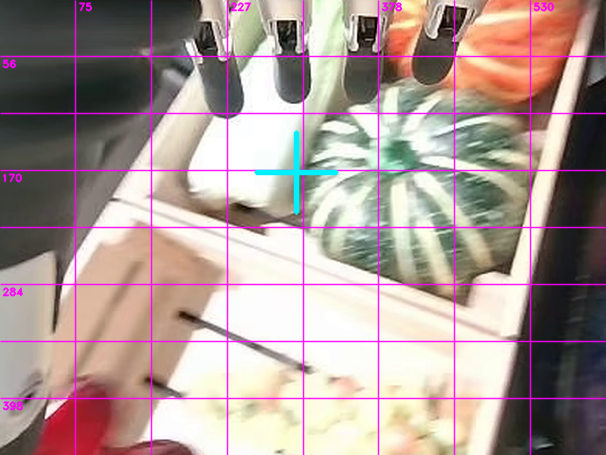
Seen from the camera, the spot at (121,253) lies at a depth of 48.8 centimeters.
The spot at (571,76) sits 42.0 centimeters from the camera.
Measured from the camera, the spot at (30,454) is 9.3 centimeters away.
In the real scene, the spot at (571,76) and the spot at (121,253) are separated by 44.8 centimeters, point to point.
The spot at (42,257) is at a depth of 6.6 centimeters.
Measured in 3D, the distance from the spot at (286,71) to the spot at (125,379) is 46.5 centimeters.
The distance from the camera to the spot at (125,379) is 53.6 centimeters.
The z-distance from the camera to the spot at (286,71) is 16.3 centimeters.
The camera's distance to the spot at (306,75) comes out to 16.7 centimeters.
